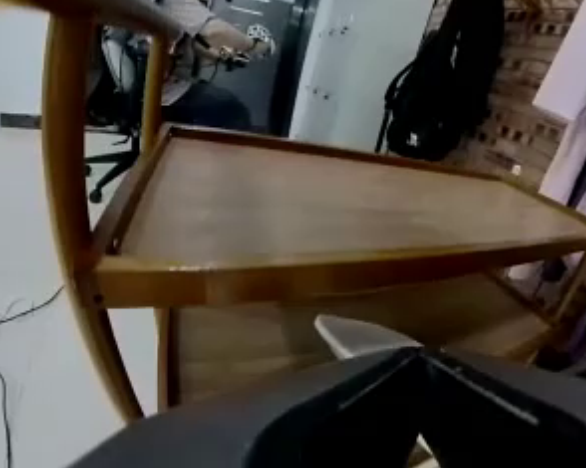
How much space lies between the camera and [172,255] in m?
0.174

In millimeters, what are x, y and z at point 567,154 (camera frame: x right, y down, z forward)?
(615, -183, 479)

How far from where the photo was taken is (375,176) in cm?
38.2

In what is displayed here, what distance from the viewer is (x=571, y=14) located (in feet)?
2.001

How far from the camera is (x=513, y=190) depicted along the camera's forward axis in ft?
1.564

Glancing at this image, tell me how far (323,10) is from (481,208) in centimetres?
251.2

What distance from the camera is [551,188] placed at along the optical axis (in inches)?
20.65

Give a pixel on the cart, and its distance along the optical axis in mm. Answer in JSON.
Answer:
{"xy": [309, 212], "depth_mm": 248}

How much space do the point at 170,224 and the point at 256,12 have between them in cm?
276.7

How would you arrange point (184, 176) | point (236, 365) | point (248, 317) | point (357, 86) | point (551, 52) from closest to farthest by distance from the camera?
1. point (184, 176)
2. point (236, 365)
3. point (248, 317)
4. point (551, 52)
5. point (357, 86)

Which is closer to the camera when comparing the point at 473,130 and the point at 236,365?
the point at 236,365

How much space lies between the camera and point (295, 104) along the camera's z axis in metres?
2.530

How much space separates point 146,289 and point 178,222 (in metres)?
0.072

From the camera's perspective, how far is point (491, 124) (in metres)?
1.063

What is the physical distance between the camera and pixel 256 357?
0.387 meters

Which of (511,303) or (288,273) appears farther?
(511,303)

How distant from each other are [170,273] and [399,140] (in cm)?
122.5

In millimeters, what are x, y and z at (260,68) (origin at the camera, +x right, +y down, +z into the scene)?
(-362, -1423, 2527)
